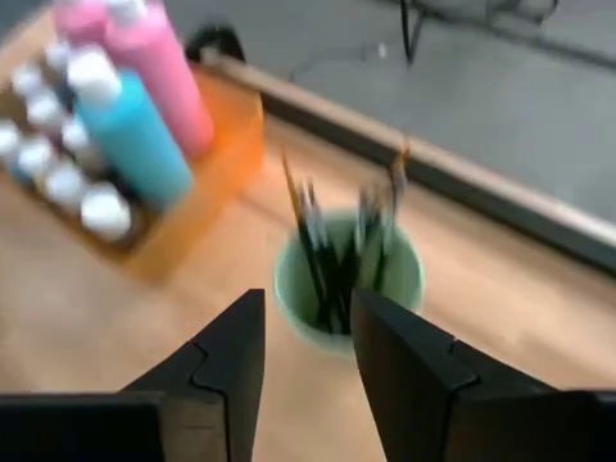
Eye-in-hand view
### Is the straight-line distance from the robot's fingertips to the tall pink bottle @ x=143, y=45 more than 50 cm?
no

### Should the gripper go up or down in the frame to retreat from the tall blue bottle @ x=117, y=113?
down

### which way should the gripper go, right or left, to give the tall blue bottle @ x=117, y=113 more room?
right

